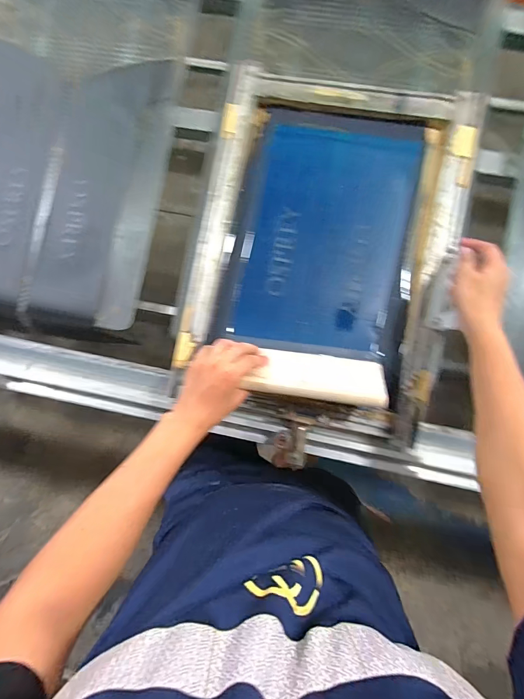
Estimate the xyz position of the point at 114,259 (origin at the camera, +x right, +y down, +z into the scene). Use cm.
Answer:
(-25.3, -15.5, 63.9)

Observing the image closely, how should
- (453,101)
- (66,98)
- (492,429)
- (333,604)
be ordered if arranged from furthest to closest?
(66,98)
(453,101)
(492,429)
(333,604)

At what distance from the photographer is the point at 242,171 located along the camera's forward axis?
613mm

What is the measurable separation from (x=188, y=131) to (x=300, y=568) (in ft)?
2.208

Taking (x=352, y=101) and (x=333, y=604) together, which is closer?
(x=333, y=604)

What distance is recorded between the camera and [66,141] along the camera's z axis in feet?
2.136

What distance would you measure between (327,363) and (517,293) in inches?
13.24

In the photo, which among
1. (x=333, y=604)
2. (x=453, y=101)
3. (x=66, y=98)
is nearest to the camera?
(x=333, y=604)

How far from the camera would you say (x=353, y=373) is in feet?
1.790

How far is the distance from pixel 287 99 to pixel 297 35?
120mm

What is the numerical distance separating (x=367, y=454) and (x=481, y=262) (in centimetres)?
32.0

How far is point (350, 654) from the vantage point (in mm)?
232

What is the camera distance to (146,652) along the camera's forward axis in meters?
0.226

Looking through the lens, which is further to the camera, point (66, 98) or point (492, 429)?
point (66, 98)

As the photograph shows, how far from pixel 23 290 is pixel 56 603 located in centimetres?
53.4

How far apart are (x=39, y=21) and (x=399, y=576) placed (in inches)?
67.89

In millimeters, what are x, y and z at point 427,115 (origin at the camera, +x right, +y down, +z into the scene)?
(262, -370, 588)

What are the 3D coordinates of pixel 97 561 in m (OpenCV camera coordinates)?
(-0.156, 0.201, 0.353)

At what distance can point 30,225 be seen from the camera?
659mm

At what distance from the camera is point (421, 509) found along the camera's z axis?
123.0 centimetres

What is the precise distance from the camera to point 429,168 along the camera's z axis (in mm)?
590

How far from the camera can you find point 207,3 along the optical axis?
64.1 centimetres
